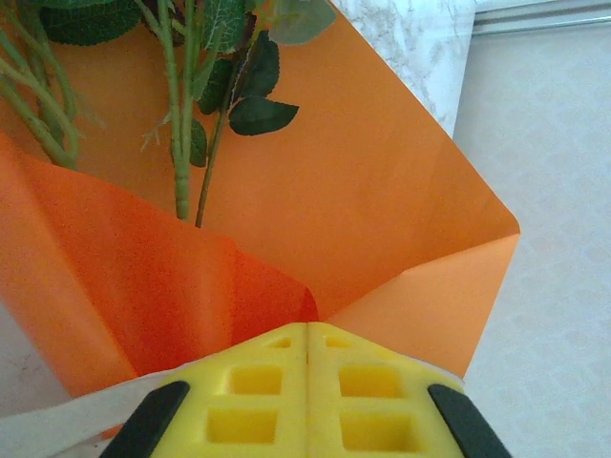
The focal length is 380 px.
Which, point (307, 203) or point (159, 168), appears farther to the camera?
point (307, 203)

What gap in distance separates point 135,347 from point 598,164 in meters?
0.653

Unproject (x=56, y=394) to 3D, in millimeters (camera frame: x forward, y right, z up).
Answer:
(185, -124, -84)

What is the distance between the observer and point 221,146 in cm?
21.7

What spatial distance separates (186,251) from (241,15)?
115 millimetres

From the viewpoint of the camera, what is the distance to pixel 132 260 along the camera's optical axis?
149 mm

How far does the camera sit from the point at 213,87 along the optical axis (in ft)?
0.616

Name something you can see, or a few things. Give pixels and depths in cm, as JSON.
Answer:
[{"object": "orange paper", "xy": [382, 191], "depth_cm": 22.9}]

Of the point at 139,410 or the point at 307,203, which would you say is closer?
the point at 139,410

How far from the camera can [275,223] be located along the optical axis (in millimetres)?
241

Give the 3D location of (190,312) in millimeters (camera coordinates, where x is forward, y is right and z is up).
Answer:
(164, -50, -37)

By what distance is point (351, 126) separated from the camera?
0.226m

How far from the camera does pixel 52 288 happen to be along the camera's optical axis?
0.128m

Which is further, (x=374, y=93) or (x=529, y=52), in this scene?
(x=529, y=52)

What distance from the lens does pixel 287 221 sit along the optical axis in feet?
0.791

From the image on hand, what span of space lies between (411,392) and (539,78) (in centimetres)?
68.3

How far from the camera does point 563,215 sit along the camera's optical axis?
57.2 centimetres

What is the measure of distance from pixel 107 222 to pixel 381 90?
16.2 cm
